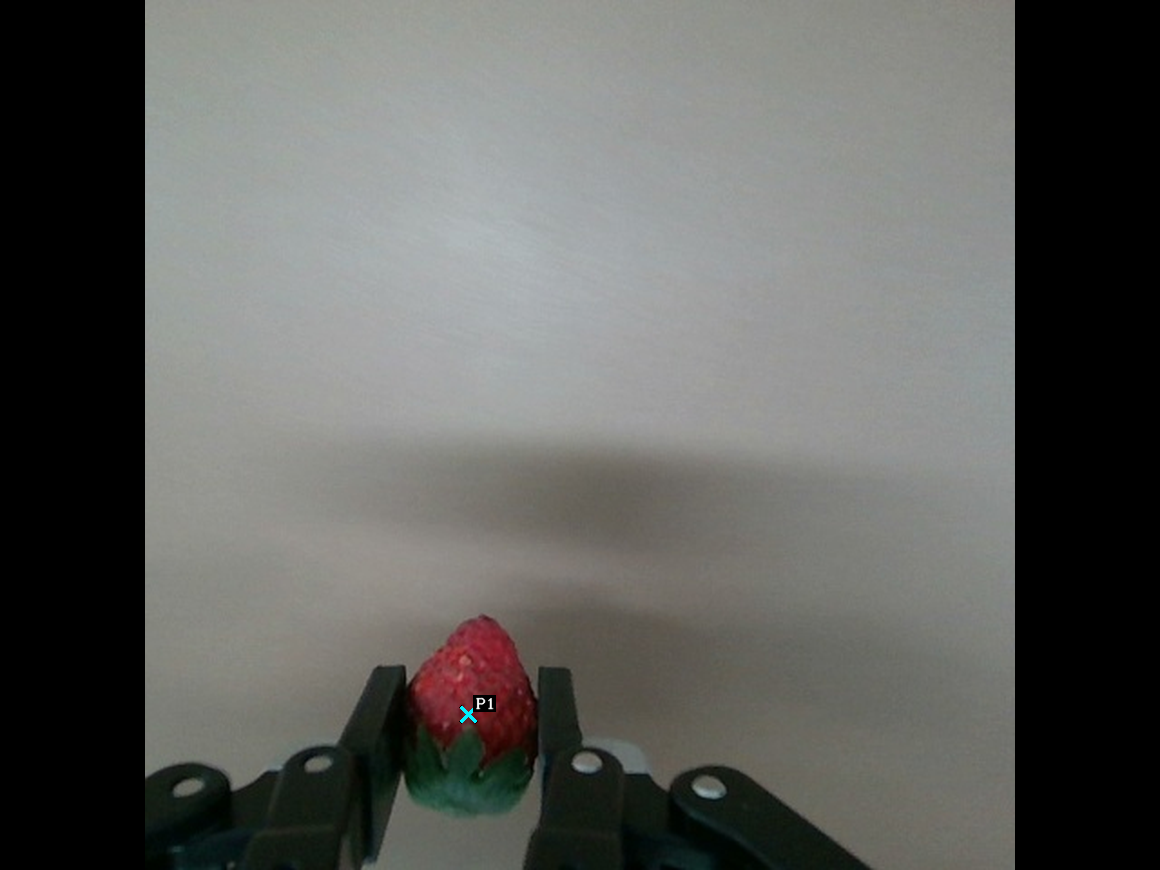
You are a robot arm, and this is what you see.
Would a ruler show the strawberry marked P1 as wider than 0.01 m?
Yep

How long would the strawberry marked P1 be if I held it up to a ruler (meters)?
~0.039 m

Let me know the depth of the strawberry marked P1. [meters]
~0.136 m

